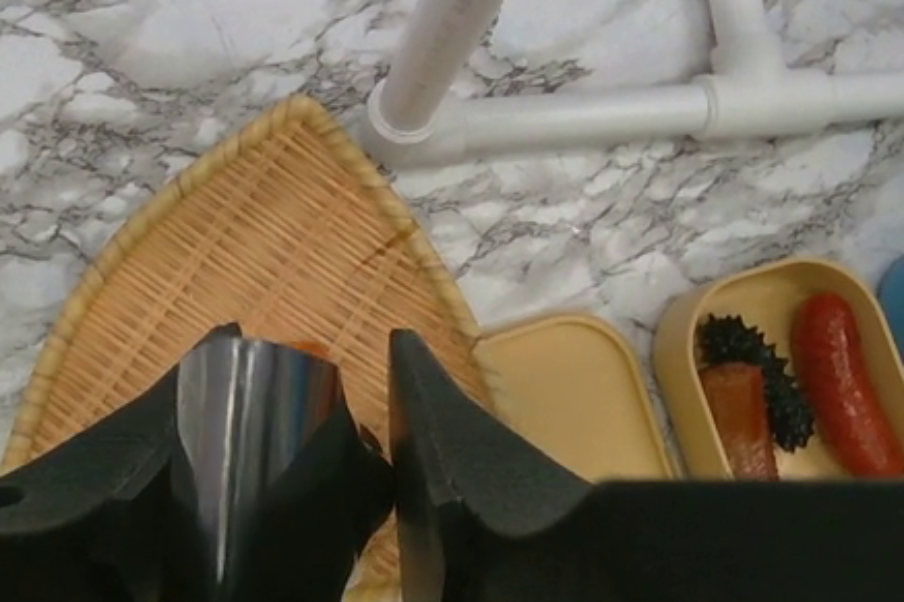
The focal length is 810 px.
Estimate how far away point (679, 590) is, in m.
0.03
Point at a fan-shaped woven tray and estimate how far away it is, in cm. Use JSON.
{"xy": [284, 238], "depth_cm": 38.2}
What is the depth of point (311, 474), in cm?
10.5
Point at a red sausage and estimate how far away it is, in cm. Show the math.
Pixel: (826, 336)
Edge pixels: (809, 402), (869, 381)
Apparent span = sqrt((869 - 809)^2 + (402 - 381)^2) = 64 px
True span: about 2.9 cm
Distance = focal length * true span / apparent span = 810 * 2.9 / 64 = 36.7 cm
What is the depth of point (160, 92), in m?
0.40
